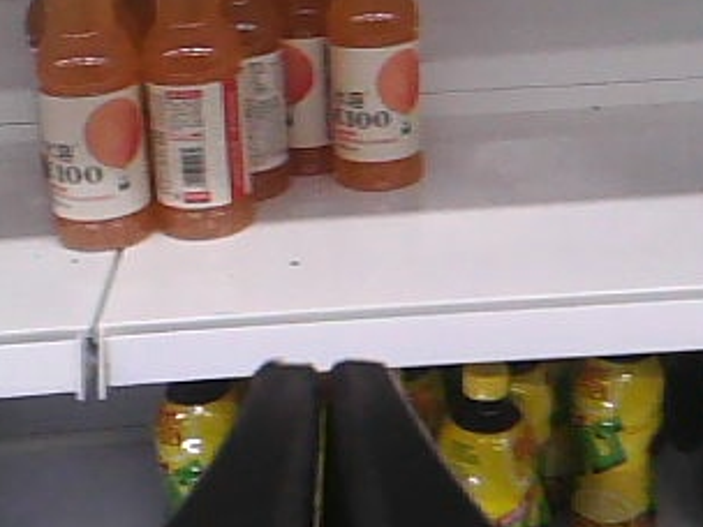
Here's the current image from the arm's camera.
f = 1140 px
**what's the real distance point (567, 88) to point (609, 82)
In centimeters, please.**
3 cm

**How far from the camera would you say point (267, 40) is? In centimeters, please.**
75 cm

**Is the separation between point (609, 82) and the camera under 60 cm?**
no

